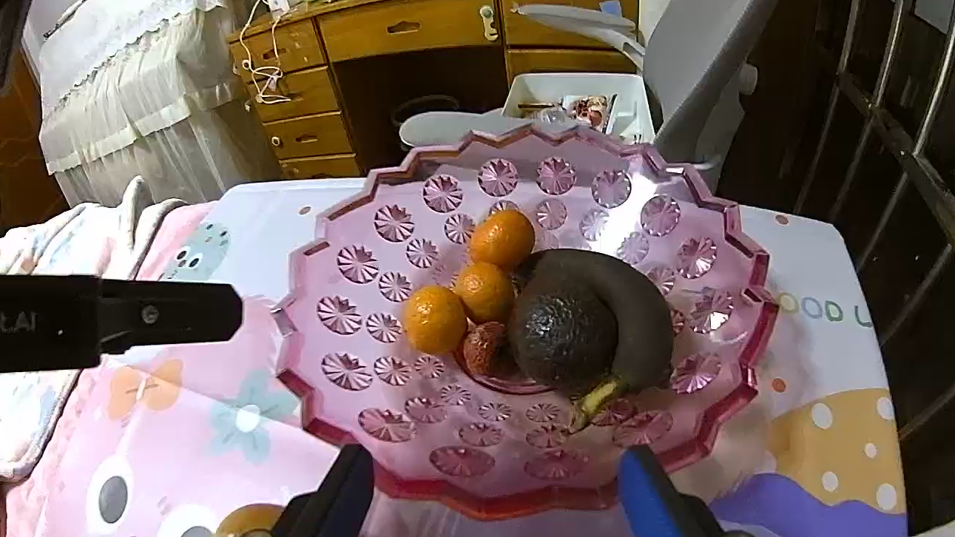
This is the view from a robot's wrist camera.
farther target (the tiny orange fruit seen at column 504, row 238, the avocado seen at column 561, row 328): tiny orange fruit
